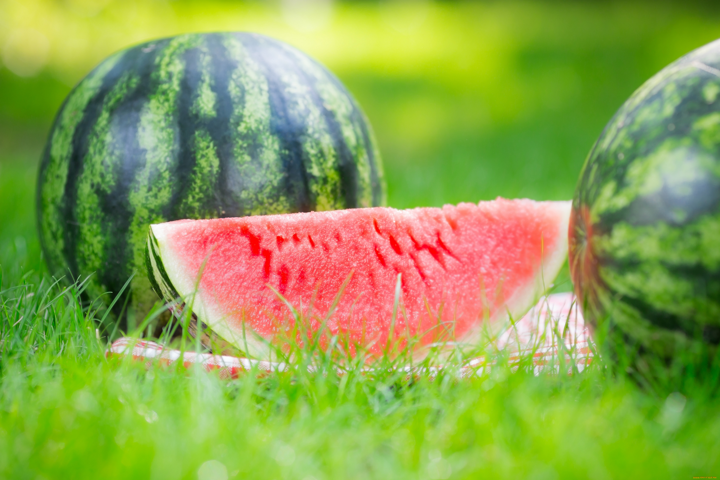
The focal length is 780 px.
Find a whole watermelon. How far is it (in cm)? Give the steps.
Location: (195, 151)
Edges: (40, 200), (353, 99)
Apparent size = sqrt((353 - 40)**2 + (200 - 99)**2) = 329 px
Actual size ~ 23.8 cm
Depth = focal length * actual size / apparent size = 780 * 23.8 / 329 = 56.4 cm
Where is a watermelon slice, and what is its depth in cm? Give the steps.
Location: (362, 270)
Edges: (152, 282), (564, 259)
Apparent size = sqrt((564 - 152)**2 + (282 - 259)**2) = 413 px
Actual size ~ 28.4 cm
Depth = focal length * actual size / apparent size = 780 * 28.4 / 413 = 53.6 cm
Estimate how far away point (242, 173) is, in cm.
55.1
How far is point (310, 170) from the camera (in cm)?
57.3
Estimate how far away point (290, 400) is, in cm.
44.7
